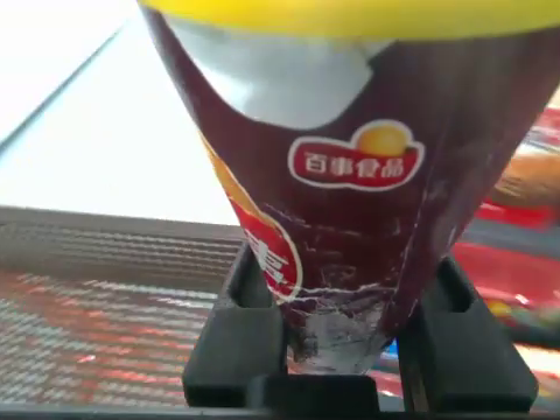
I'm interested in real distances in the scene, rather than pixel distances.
### How far is the point at (x=134, y=377) located from the point at (x=169, y=228)? Round it.
About 6 inches, straight-line.

### please estimate depth for the point at (x=533, y=209)
Round it.
The depth is 12 inches.

### Give me the range from the camera to the point at (x=134, y=377). Round it.
It's 14 inches away.

### Tell me how far into the scene the point at (x=169, y=228) sits, measured from the camera. Round it.
16 inches, roughly.

